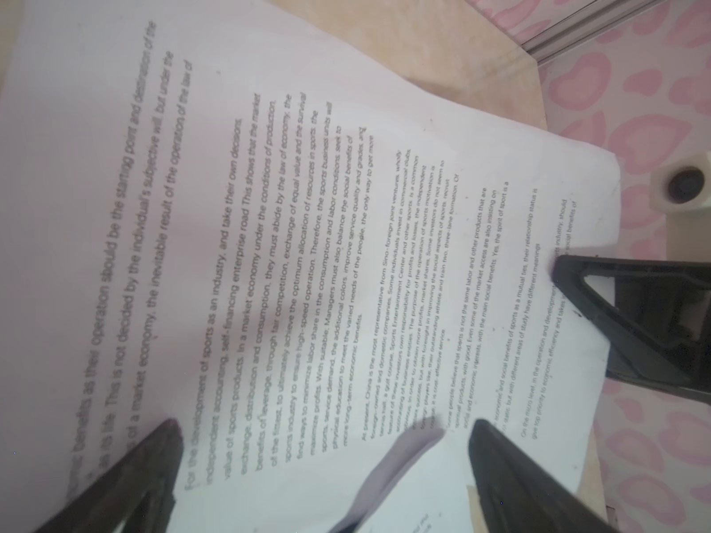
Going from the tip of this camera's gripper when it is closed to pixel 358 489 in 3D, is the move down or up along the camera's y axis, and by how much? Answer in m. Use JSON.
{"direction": "down", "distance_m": 0.047}

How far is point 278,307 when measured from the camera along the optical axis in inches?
4.82

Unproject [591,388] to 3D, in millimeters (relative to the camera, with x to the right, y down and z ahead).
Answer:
(153, 75, 215)

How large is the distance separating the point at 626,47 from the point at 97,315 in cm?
65.4

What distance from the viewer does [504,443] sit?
0.084 m

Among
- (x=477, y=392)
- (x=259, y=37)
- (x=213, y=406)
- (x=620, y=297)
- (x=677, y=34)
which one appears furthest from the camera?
(x=677, y=34)

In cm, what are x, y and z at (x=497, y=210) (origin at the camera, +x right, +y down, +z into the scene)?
(8.3, -3.1, 18.7)

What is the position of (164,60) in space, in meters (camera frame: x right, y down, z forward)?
(-0.067, -0.067, 0.097)

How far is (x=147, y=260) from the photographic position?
0.290ft

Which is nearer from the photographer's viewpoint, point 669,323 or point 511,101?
point 669,323

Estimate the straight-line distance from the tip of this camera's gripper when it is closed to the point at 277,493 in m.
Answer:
0.044

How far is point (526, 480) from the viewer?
7.3cm

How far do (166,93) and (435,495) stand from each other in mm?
224

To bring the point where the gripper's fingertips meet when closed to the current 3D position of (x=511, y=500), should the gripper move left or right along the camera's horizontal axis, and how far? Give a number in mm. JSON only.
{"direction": "right", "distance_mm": 50}

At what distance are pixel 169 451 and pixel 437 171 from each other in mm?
168

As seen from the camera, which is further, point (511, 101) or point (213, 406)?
point (511, 101)

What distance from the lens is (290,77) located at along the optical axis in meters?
0.134

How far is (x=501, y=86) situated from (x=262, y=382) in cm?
37.2

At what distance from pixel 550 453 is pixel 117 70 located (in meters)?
0.293

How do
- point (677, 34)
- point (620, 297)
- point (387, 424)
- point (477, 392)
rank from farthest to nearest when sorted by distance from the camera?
point (677, 34) > point (620, 297) > point (477, 392) > point (387, 424)

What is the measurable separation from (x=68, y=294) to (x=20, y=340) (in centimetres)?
1.4

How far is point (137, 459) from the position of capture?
0.070 m

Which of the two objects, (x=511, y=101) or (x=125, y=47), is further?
(x=511, y=101)

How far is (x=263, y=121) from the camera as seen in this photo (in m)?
0.123

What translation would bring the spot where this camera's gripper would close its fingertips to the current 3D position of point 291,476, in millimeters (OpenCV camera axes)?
(-16, 30, 26)

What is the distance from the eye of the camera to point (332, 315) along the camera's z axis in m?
0.143

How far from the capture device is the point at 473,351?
184 millimetres
